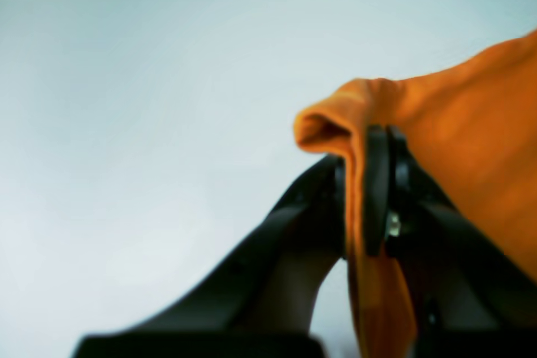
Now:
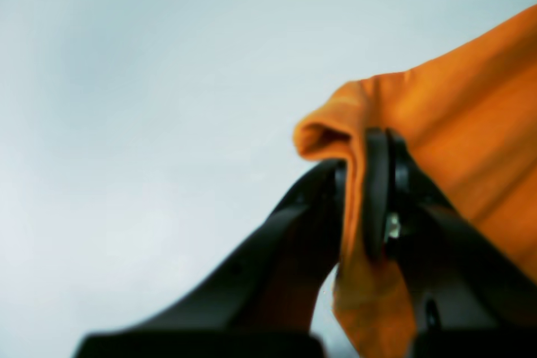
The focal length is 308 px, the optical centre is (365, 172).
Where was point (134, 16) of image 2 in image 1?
[133, 90]
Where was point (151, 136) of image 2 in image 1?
[140, 218]
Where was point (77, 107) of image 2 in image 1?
[70, 187]
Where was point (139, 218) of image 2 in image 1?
[122, 308]
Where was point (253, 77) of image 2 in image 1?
[246, 150]
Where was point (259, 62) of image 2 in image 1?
[253, 134]
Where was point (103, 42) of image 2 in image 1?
[101, 119]
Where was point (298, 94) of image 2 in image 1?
[292, 167]
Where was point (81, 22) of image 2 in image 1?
[82, 98]
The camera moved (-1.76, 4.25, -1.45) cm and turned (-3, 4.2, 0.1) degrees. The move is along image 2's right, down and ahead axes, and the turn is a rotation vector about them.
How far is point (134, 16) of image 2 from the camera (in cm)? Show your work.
Same point in image 1: (133, 90)
Lens distortion: small
Without the rotation = (133, 90) rotated by (3, -4.2, -0.1) degrees = (91, 67)
Disparity in y = 67 - 16 = 51 px
Pixels from centre = 67 - 172 = -105 px
Depth = (focal length * move down - pixels from centre * move ahead) / disparity = (308 * 4.25 - (-105) * (-1.45)) / 51 = (1309 - 152.25) / 51 = 1156.75 / 51 = 22.7 cm
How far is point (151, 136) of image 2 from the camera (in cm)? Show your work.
Same point in image 1: (140, 218)
Lens distortion: small
Without the rotation = (140, 218) rotated by (3, -4.2, -0.1) degrees = (105, 204)
Disparity in y = 204 - 136 = 68 px
Pixels from centre = 204 - 172 = 32 px
Depth = (focal length * move down - pixels from centre * move ahead) / disparity = (308 * 4.25 - 32 * (-1.45)) / 68 = (1309 - (-46.4)) / 68 = 1355.4 / 68 = 19.9 cm
